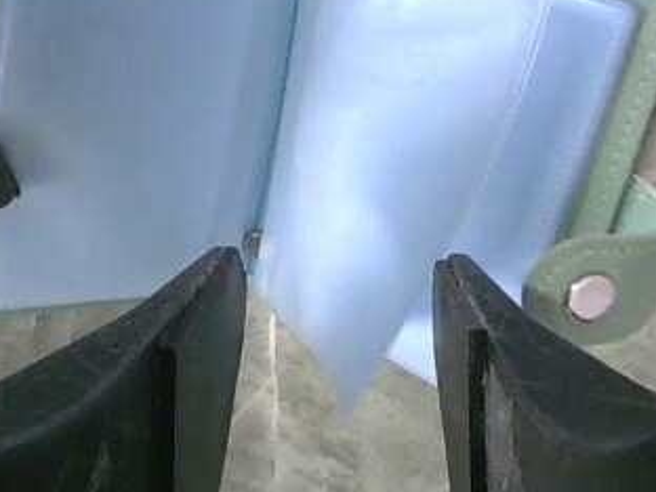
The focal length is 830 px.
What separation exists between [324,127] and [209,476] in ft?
0.274

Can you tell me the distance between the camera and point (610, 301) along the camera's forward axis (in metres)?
0.160

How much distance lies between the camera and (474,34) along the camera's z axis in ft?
0.510

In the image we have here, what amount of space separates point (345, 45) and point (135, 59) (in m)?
0.043

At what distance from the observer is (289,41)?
7.08 inches

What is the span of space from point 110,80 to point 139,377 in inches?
3.41

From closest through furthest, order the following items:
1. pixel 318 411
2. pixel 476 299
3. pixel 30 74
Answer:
pixel 476 299, pixel 30 74, pixel 318 411

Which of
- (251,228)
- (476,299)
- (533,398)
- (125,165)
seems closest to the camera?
(533,398)

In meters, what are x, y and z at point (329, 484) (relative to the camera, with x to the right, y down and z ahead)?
(0.001, 0.064, 0.230)

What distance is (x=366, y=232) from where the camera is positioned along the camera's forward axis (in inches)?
6.98

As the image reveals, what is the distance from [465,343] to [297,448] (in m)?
0.141

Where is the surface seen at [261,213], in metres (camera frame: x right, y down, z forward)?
(-0.016, -0.008, 0.200)

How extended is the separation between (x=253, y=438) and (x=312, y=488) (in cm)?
2.1

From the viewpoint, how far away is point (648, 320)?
0.169m

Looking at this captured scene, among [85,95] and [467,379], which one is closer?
[467,379]

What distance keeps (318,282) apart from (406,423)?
0.157 ft

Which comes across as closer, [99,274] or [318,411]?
[99,274]

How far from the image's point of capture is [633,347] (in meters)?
0.178

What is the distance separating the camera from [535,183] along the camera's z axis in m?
0.167

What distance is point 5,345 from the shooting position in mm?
274

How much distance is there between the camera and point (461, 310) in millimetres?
112

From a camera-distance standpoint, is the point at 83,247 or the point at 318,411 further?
the point at 318,411

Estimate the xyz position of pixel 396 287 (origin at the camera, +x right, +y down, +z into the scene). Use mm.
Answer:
(15, 8, 177)
